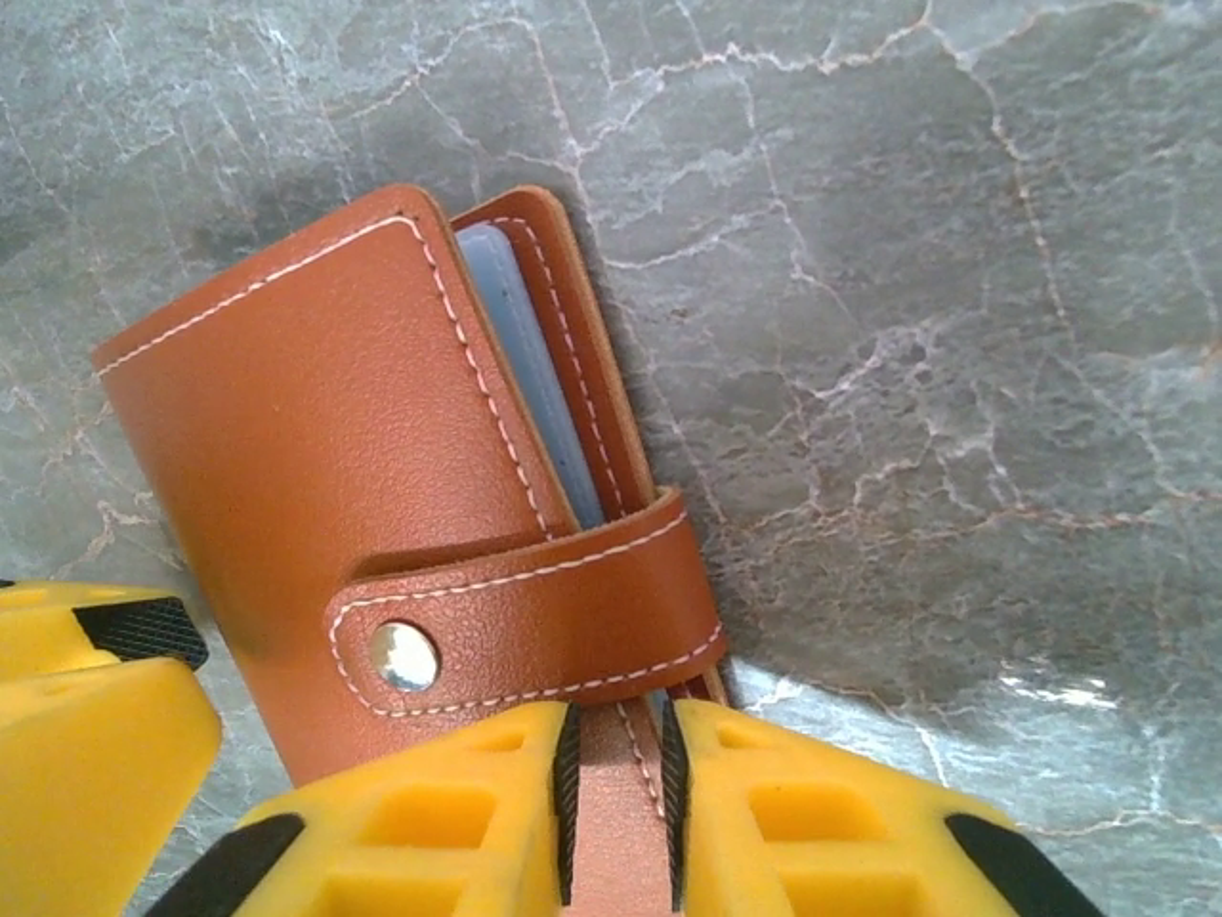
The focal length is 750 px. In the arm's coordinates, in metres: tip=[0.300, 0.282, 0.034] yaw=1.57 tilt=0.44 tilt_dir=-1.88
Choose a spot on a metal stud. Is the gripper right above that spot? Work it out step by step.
Metal stud: at (407, 656)
Going straight down, the gripper lands at: (624, 729)
Offset right in the picture ≈ -0.026 m
Offset up in the picture ≈ 0.009 m
Picture right, in the arm's axes = (cos(yaw), sin(yaw)) = (cos(1.57), sin(1.57)) = (0.001, 1.000)
Picture up, in the arm's axes = (-sin(yaw), cos(yaw)) = (-1.000, 0.001)
Move = offset right * picture right + offset up * picture up = -0.026 * (0.001, 1.000) + 0.009 * (-1.000, 0.001) = (-0.009, -0.026) m
New position = tip + move = (0.300, 0.282) + (-0.009, -0.026) = (0.291, 0.256) m
Distance to move = sqrt((-0.009)^2 + (-0.026)^2) = 0.028 m
Lined up (within 0.02 m)? 0.028 >= 0.02, so no
